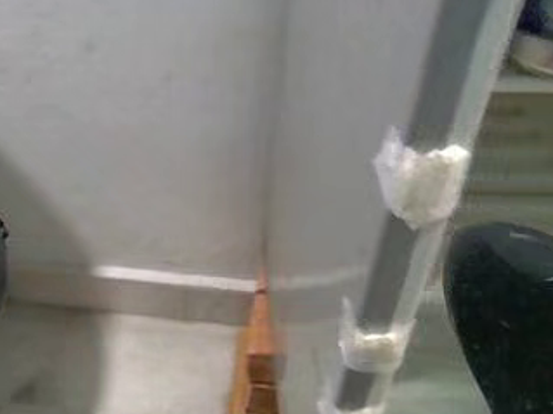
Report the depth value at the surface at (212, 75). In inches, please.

31.9

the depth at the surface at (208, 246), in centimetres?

95.7

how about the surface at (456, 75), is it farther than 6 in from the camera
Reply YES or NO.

YES

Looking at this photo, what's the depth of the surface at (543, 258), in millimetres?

87

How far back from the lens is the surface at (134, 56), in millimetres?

796

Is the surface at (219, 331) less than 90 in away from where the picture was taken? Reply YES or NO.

YES

